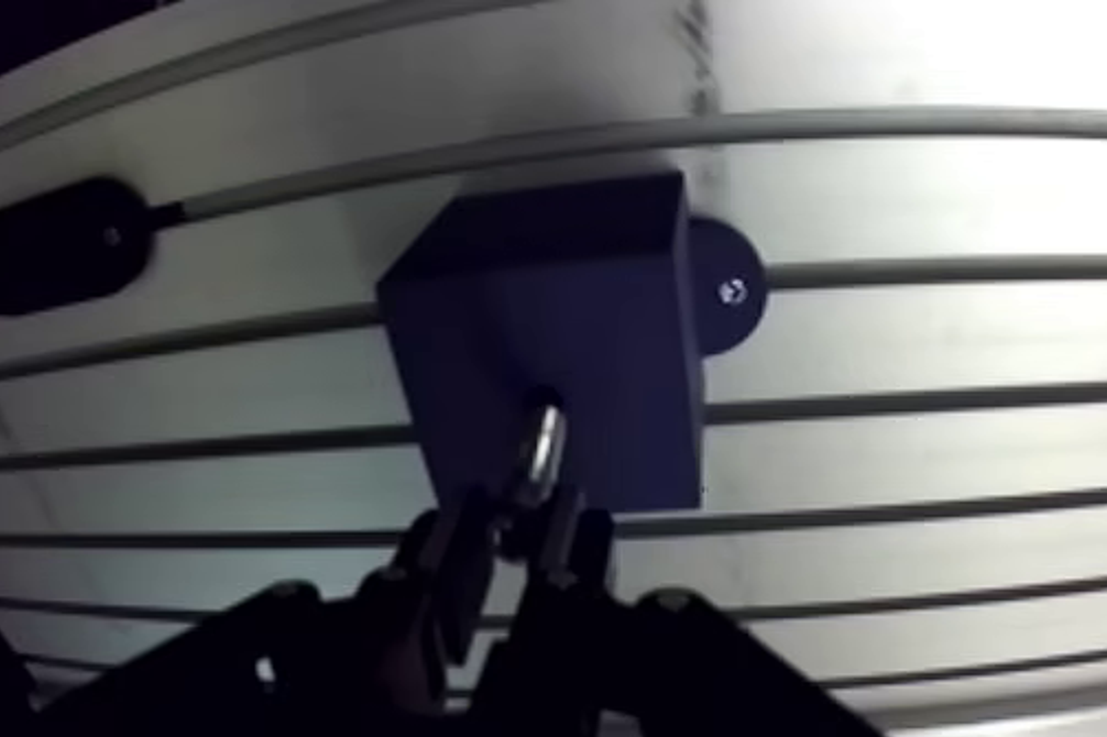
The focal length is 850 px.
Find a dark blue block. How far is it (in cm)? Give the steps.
Pixel: (535, 300)
Edges: (398, 365), (694, 339)
Apparent size = √((694 - 398)² + (365 - 339)²) = 297 px
True size ≈ 7.6 cm
Depth = focal length × true size / apparent size = 850 × 7.6 / 297 = 21.8 cm
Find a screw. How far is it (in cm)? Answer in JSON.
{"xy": [731, 289], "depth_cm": 25.5}
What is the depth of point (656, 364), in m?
0.21
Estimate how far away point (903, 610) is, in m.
0.35
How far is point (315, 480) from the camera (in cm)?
32.1
